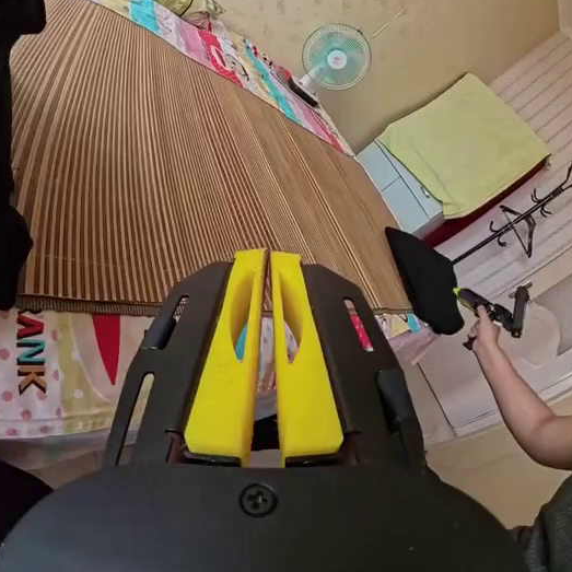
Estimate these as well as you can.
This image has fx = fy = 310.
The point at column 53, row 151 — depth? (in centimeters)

Maybe 32.3 cm.

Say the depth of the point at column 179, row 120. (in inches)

That's 24.0 in.

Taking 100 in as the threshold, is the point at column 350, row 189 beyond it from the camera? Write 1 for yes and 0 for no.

0

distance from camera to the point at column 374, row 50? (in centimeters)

The depth is 191.5 cm.

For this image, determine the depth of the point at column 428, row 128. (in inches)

The point at column 428, row 128 sits about 98.0 in away.

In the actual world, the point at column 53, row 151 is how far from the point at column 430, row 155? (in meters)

Approximately 2.874 m.

